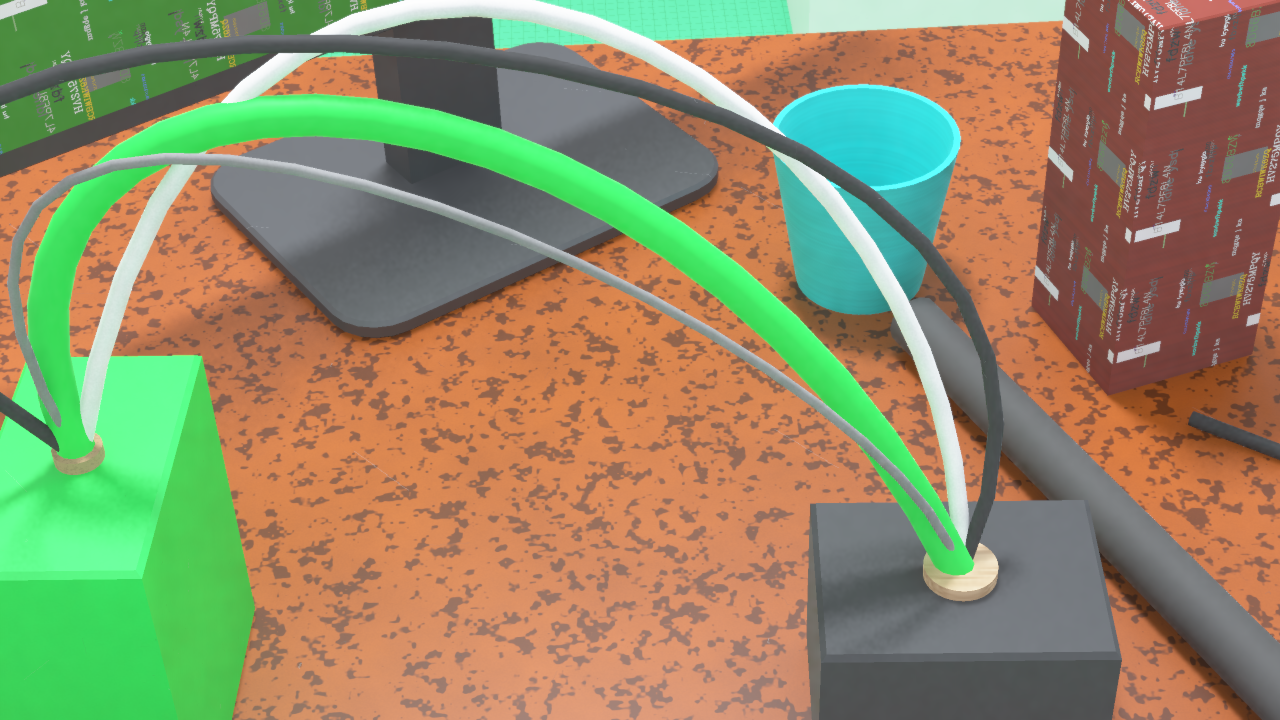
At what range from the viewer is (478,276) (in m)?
1.00

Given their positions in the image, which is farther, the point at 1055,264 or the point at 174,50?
the point at 1055,264

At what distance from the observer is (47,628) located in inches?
27.54

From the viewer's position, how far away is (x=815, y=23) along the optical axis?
2.56 m

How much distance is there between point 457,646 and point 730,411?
0.18 meters

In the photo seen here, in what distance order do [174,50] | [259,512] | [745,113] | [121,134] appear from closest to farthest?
1. [174,50]
2. [745,113]
3. [259,512]
4. [121,134]

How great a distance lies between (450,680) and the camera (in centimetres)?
82.4

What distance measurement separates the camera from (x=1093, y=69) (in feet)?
2.88

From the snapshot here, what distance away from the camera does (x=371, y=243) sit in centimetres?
102.8

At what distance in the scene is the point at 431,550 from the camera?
0.88m

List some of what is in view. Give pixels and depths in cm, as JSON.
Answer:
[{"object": "cup", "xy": [876, 155], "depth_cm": 100.9}]

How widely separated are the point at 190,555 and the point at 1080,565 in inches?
12.44

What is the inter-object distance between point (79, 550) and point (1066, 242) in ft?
1.51

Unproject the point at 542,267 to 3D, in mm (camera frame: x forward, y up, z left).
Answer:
(1020, 44, 47)

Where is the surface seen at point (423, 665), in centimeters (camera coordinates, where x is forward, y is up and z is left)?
(83.1, -11.9, 8.5)

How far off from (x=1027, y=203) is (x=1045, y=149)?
49 millimetres

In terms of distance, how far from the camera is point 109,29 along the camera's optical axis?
2.968 ft

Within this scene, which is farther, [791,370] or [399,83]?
[399,83]
